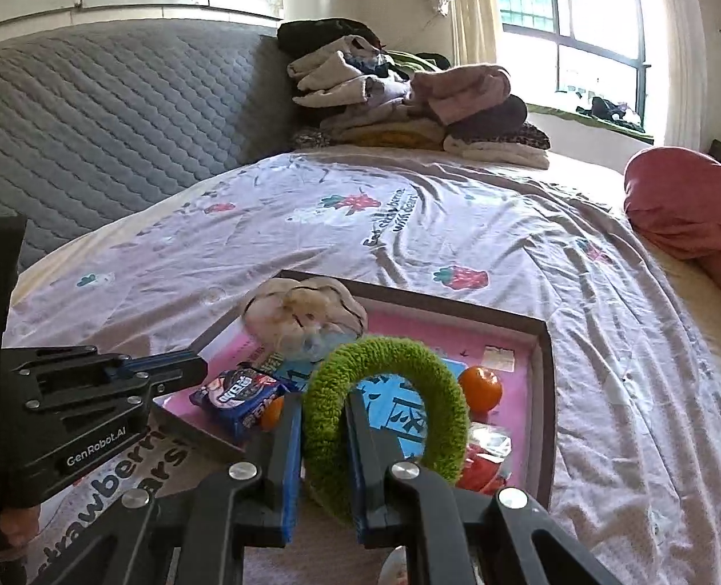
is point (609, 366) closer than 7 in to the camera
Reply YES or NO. NO
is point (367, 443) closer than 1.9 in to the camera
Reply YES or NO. NO
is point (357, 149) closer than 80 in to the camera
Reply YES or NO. YES
